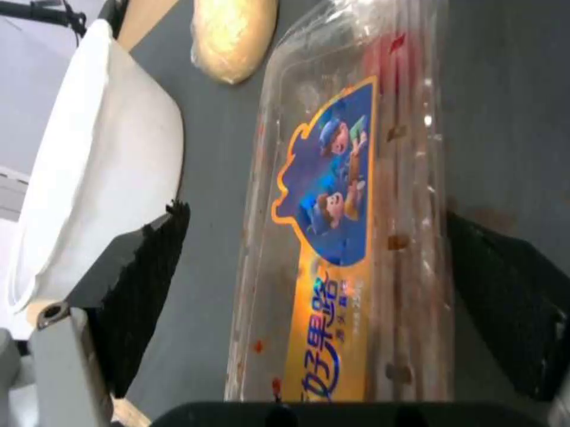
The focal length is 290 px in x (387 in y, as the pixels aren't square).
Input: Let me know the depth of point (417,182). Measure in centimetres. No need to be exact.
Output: 11 centimetres
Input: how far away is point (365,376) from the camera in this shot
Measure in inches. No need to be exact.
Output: 4 inches
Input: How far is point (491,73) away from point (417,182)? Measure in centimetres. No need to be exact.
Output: 6 centimetres
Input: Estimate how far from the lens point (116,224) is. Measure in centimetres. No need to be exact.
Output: 25 centimetres
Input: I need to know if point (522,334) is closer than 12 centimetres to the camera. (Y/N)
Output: Y
